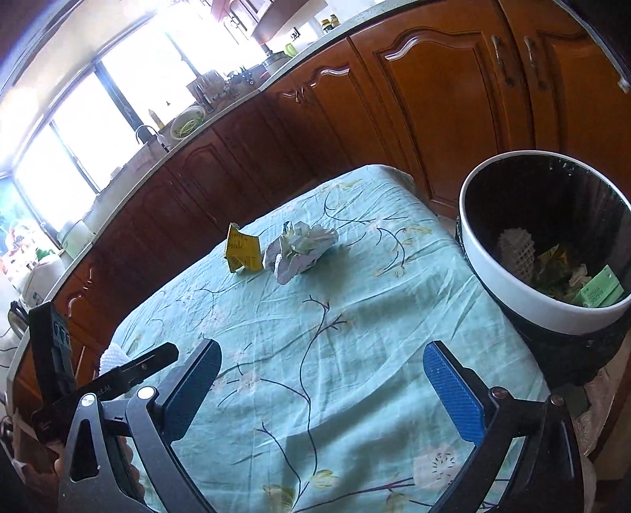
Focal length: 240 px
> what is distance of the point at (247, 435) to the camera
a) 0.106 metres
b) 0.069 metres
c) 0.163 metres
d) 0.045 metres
c
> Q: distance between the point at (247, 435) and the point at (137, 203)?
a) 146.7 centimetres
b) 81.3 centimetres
a
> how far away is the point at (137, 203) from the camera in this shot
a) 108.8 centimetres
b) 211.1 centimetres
a
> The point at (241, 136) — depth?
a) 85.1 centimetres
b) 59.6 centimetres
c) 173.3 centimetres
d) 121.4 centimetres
d
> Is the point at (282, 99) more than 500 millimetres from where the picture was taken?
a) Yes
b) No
a
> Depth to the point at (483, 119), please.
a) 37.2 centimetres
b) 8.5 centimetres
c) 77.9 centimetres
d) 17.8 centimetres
a
